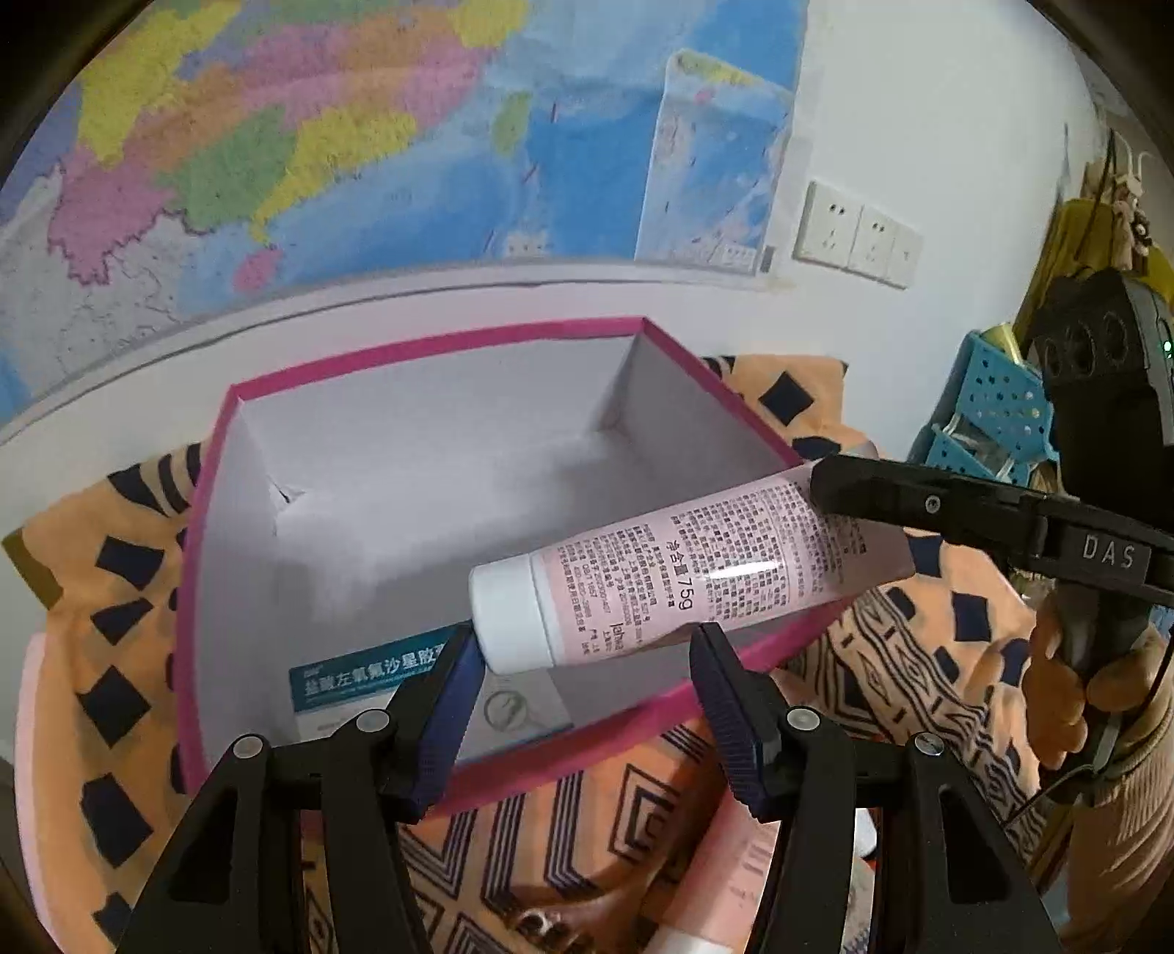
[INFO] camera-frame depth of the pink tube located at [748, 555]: 5 inches
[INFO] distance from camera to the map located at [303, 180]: 7 inches
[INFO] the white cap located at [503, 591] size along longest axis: 1 inch
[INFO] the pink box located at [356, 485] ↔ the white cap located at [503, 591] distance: 10 inches
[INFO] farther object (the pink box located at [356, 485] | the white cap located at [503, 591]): the pink box
